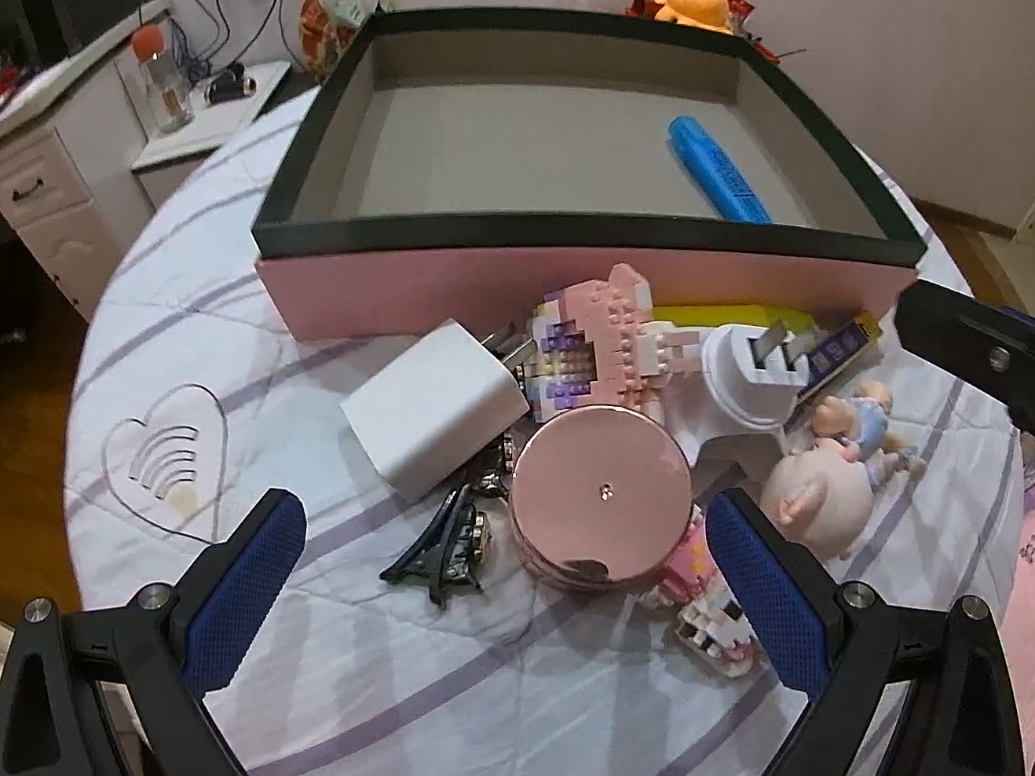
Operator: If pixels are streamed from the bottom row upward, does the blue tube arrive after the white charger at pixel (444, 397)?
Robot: Yes.
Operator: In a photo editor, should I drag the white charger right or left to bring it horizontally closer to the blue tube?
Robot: Right.
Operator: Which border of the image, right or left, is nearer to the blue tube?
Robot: Right.
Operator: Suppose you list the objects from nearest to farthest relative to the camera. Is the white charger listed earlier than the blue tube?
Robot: Yes.
